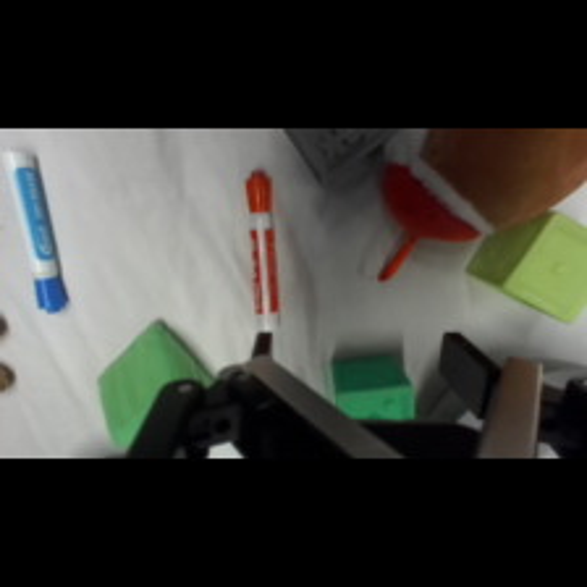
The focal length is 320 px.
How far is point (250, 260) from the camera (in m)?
0.254
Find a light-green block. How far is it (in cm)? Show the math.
Location: (541, 265)
Endpoints: (520, 299), (560, 214)
Span in pixels = sqrt((560 - 520)^2 + (299 - 214)^2) = 94 px
True span: about 5.3 cm
Depth = focal length * true span / span in pixels = 320 * 5.3 / 94 = 18.0 cm
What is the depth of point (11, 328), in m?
0.274
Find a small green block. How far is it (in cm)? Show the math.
Location: (370, 381)
Endpoints: (334, 385), (410, 385)
Span in pixels = 410 - 334 = 76 px
True span: about 5.3 cm
Depth = focal length * true span / span in pixels = 320 * 5.3 / 76 = 22.3 cm
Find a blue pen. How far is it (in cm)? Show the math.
Location: (32, 231)
Endpoints: (19, 153), (55, 311)
Span in pixels = sqrt((55 - 19)^2 + (311 - 153)^2) = 162 px
True span: about 12.1 cm
Depth = focal length * true span / span in pixels = 320 * 12.1 / 162 = 23.9 cm
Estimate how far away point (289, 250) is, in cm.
25.0
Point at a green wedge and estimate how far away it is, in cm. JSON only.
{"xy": [150, 383], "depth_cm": 24.4}
